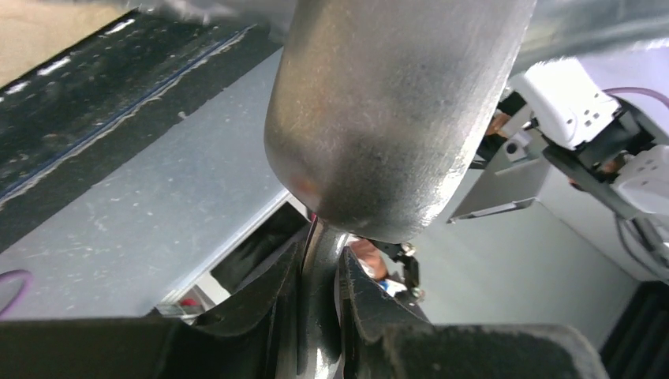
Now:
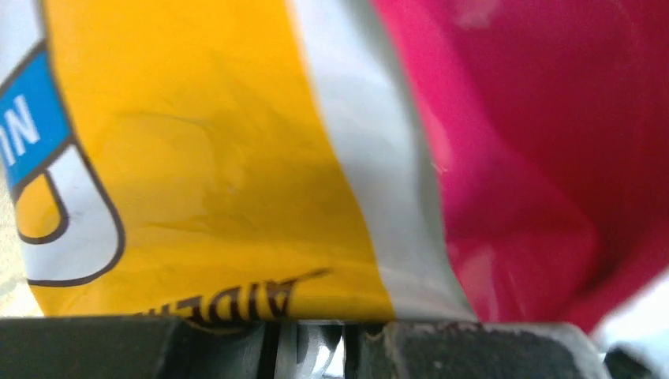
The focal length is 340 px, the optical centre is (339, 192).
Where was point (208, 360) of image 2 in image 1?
on the gripper
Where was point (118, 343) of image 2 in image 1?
on the gripper
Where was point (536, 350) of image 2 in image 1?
on the gripper
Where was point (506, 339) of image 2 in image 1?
on the gripper
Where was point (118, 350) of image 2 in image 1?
on the gripper
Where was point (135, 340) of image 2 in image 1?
on the gripper
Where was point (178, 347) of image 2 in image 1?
on the gripper
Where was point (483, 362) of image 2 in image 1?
on the gripper
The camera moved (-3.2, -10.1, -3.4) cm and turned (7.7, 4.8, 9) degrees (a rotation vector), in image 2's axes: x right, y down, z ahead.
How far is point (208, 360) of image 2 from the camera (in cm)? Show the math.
Match in image 1: it moves with the camera, so can't triangulate
Depth ≈ 3.5 cm
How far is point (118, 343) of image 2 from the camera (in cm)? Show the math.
Match in image 1: it moves with the camera, so can't triangulate
Depth ≈ 3.1 cm
